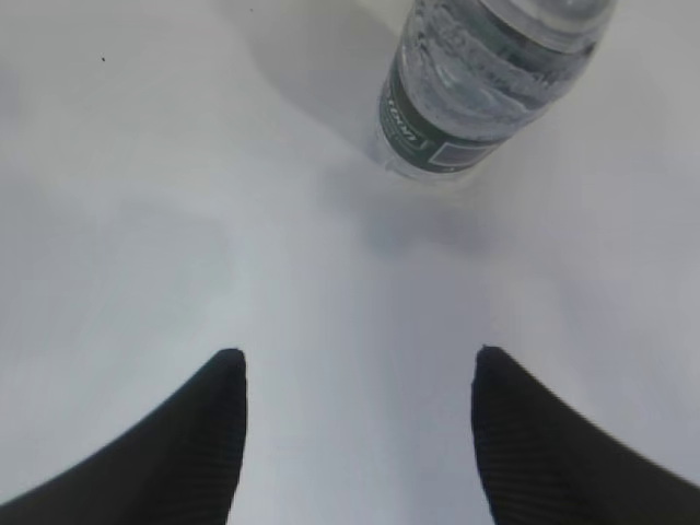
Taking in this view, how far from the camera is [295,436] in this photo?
0.836 ft

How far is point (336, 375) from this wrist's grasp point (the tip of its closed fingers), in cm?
14.2

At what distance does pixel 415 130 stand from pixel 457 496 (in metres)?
0.173

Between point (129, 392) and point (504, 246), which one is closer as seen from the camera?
point (129, 392)

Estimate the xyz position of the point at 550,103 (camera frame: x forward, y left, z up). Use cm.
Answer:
(16.8, -6.2, 4.4)

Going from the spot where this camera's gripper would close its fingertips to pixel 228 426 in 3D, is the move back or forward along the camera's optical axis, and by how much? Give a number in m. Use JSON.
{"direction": "back", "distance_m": 0.018}

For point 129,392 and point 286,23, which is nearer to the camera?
point 129,392

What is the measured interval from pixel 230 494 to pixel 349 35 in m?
0.232

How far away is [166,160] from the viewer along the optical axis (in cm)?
26.3

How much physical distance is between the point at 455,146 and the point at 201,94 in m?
0.136

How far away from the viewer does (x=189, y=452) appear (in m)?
0.083

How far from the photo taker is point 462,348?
26.5 cm

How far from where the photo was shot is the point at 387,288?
265 millimetres

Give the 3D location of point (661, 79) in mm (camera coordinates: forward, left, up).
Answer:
(287, -164, 88)

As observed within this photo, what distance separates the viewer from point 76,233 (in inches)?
10.10

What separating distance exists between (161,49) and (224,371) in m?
0.215

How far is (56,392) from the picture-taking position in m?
0.249

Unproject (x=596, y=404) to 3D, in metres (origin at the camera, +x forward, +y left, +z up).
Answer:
(0.268, -0.122, -0.078)

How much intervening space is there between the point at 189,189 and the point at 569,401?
21.3 centimetres

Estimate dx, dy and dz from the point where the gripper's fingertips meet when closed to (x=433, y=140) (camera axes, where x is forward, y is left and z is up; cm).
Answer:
(8.3, -2.9, 7.1)

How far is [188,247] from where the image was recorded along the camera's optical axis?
0.852 ft

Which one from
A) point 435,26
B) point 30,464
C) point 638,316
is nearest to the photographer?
point 435,26

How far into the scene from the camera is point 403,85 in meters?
0.192

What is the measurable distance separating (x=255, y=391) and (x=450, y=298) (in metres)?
0.104

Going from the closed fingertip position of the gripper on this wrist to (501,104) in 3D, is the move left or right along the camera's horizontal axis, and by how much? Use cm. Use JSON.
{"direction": "right", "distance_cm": 4.4}

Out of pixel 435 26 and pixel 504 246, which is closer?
pixel 435 26

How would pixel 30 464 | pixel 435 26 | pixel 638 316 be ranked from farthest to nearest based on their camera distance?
1. pixel 638 316
2. pixel 30 464
3. pixel 435 26
